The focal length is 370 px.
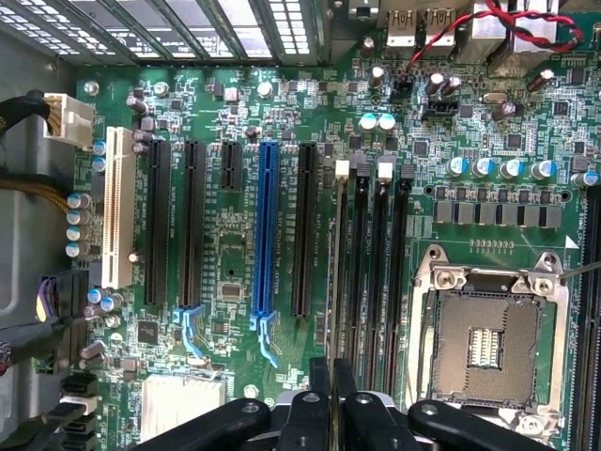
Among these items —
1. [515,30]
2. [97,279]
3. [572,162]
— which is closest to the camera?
[515,30]

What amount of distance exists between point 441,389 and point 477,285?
2.26 inches

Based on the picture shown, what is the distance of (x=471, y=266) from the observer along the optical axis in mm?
188

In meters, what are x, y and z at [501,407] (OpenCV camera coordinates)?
(0.104, 0.091, 0.188)

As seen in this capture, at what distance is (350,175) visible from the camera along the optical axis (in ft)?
0.64

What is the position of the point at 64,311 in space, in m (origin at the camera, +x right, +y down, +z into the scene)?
(-0.125, 0.043, 0.194)

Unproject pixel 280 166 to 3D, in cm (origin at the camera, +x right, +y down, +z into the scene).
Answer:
(-1.0, -3.4, 20.0)

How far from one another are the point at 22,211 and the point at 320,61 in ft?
0.57

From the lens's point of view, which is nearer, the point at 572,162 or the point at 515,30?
the point at 515,30

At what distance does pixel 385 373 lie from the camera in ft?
0.64

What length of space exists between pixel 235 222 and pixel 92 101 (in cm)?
10.8

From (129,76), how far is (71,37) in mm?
34

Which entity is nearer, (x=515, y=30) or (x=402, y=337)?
(x=515, y=30)

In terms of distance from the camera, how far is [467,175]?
189mm

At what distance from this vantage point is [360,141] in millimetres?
195

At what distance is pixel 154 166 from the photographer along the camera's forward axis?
19.7 cm

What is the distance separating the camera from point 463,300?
0.619 ft

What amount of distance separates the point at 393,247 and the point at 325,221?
38mm

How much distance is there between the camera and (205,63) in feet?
0.66

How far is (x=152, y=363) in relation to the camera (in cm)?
21.1

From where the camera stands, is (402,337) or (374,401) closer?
(374,401)

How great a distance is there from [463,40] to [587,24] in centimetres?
6.1

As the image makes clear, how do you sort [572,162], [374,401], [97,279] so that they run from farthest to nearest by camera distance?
[97,279]
[572,162]
[374,401]
